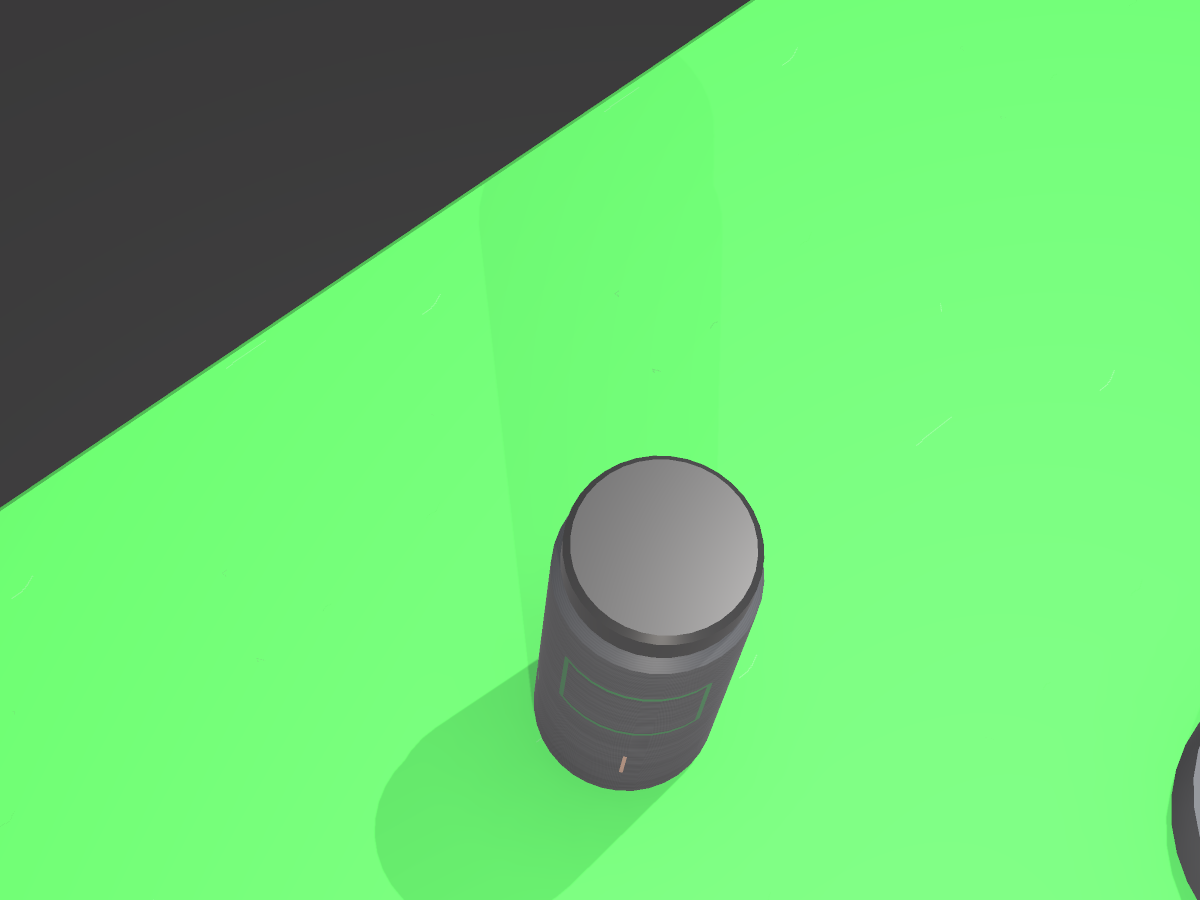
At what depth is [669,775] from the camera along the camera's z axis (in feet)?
2.36

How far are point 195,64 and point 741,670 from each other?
50.85 inches

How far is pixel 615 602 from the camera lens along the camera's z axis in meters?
0.59

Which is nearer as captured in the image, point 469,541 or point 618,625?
point 618,625

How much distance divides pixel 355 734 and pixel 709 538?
182 millimetres

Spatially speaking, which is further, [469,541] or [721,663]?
[469,541]

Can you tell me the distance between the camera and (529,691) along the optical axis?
740mm

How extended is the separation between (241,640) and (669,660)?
0.633ft

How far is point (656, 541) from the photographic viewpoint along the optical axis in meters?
0.60

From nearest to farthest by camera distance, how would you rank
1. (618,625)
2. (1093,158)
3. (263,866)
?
(618,625), (263,866), (1093,158)

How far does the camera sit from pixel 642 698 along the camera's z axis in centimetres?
62.9

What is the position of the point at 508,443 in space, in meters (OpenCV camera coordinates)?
(-0.032, -0.002, 0.775)

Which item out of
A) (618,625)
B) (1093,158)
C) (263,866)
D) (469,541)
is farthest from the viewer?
(1093,158)

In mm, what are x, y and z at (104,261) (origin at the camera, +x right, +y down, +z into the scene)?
(-408, -155, 1827)

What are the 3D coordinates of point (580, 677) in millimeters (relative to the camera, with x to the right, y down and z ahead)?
(-6, 65, 636)

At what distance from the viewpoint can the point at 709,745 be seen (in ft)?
2.42

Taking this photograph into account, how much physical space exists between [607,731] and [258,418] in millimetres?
188

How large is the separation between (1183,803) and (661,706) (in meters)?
0.20

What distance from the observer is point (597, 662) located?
614 mm

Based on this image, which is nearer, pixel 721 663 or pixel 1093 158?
pixel 721 663

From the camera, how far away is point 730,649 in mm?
613

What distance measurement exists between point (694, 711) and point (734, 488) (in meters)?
0.08

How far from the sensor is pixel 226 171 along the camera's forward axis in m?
1.87
